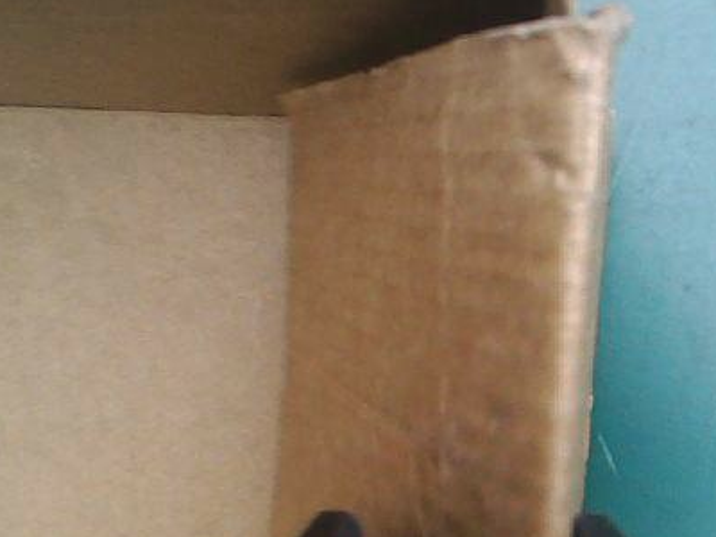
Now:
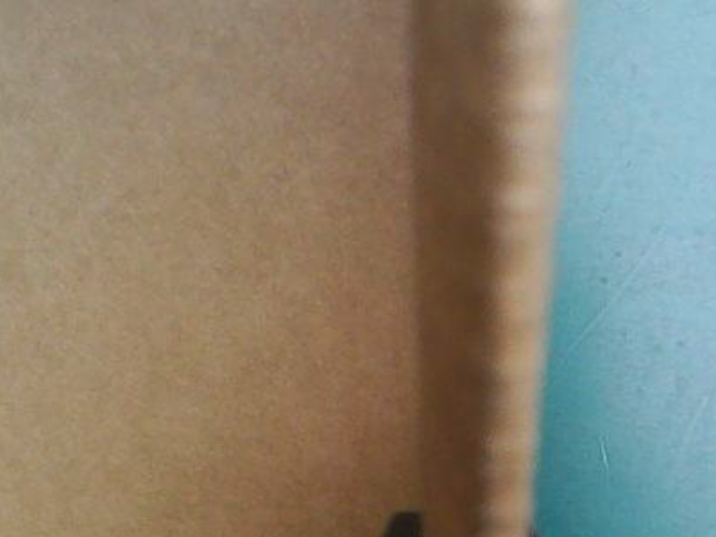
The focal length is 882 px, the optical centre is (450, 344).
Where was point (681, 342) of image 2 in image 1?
[689, 286]
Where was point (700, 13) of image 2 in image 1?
out of view
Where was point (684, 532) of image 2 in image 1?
out of view
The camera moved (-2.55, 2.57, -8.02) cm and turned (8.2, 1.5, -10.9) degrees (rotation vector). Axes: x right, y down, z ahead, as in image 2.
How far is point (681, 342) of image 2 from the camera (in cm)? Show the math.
Match in image 1: (689, 286)
Lens distortion: small
With the camera's turn undone = (689, 286) rotated by (-8.2, -1.5, 10.9) degrees = (660, 456)
Disparity in y = 456 - 342 = 114 px
Pixels from centre = 456 - 344 = 112 px
Depth = (focal length · move down - pixels from centre · move ahead) / disparity = (882 · 2.57 - 112 · (-8.02)) / 114 = (2266.74 - (-898.24)) / 114 = 3164.98 / 114 = 27.8 cm
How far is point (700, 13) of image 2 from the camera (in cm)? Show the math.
Match in image 1: out of view, so can't triangulate
Depth ≈ 29.1 cm
